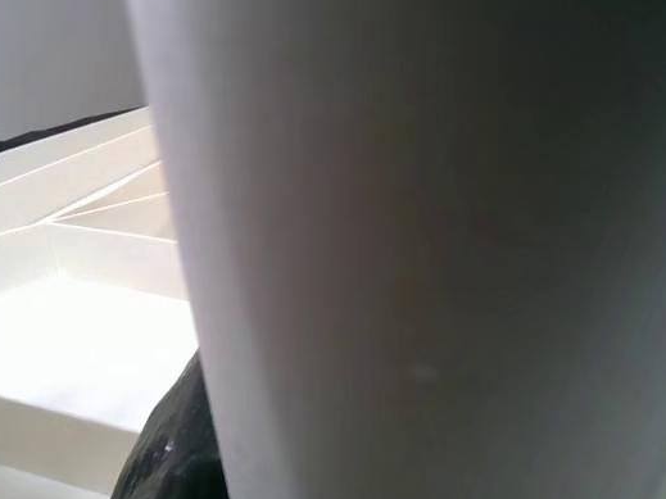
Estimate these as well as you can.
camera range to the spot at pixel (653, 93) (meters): 0.05
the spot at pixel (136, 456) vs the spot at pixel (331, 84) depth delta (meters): 0.02
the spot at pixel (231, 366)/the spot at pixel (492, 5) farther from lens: spot at pixel (231, 366)
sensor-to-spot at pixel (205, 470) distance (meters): 0.06
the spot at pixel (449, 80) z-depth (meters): 0.05
